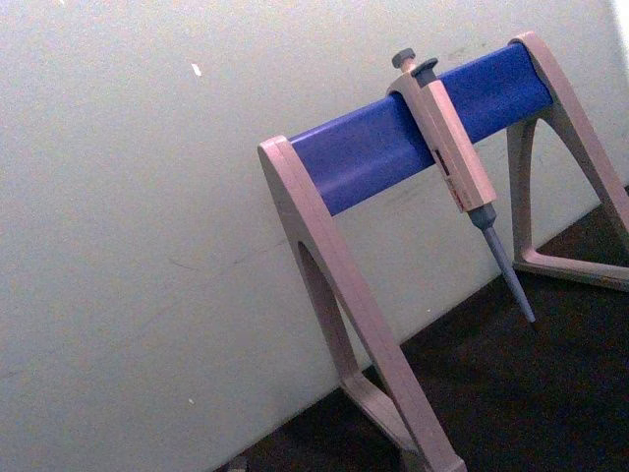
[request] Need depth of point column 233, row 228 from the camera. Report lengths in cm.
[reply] About 37.6 cm
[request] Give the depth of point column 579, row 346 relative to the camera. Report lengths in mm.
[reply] About 265 mm
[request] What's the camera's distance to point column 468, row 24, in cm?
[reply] About 41.4 cm
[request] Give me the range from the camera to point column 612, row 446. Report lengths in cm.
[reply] About 20.3 cm
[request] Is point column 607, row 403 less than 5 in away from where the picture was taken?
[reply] Nope
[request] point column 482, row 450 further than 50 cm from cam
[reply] Nope
